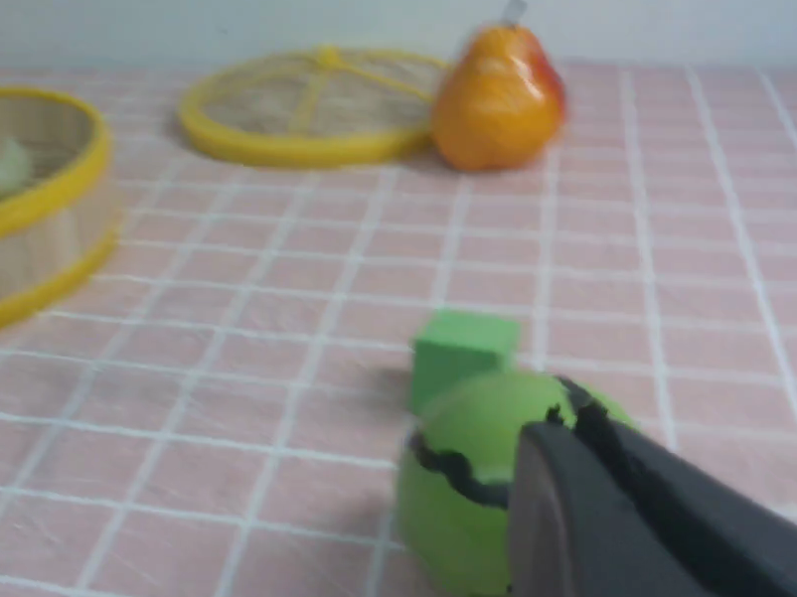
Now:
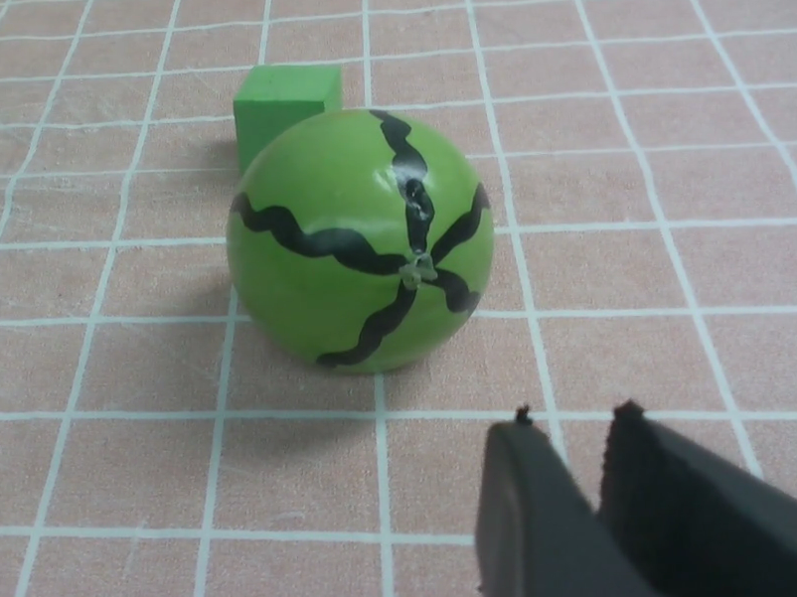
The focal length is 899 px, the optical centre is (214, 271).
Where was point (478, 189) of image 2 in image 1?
hidden
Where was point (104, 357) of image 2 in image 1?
[254, 562]
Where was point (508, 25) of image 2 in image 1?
[690, 301]
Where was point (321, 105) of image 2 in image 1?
[497, 355]
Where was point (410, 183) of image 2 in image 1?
hidden
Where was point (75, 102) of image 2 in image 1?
[257, 312]
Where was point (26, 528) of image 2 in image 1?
out of view
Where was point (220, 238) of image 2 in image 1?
[380, 463]
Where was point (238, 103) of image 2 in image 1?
[417, 341]
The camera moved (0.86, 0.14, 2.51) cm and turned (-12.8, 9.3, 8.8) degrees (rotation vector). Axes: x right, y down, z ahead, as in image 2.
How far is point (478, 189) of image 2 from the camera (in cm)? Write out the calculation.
In image 1: hidden, so can't triangulate
Estimated depth: about 25.3 cm
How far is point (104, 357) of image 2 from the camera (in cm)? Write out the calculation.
In image 1: (254, 562)
Lens distortion: small
Corrected for the turn = (254, 562) rotated by (12.8, -9.3, -8.8) degrees = (136, 355)
Parallax in x = 136 - 104 = 32 px
Pixels from centre = 136 - 214 = -78 px
Depth = (focal length * move right - pixels from centre * move ahead) / parallax = (899 * 0.86 - (-78) * 2.51) / 32 = (773.14 - (-195.78)) / 32 = 968.92 / 32 = 30.3 cm
